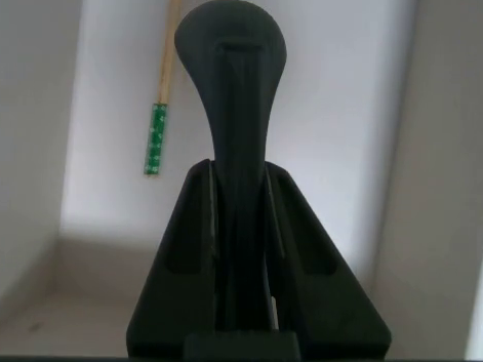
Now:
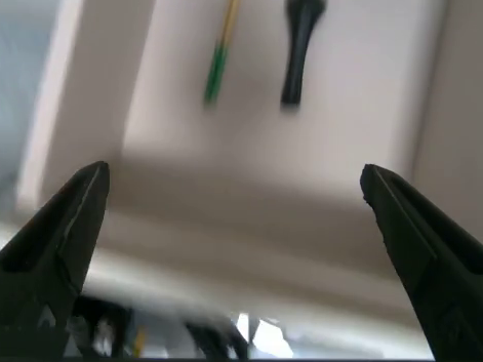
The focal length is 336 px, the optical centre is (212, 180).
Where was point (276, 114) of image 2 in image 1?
hidden
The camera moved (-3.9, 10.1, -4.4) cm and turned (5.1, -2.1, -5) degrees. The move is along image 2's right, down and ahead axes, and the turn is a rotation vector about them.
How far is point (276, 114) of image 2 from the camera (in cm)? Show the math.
Match in image 1: hidden, so can't triangulate
Depth by eye ≈ 40.1 cm
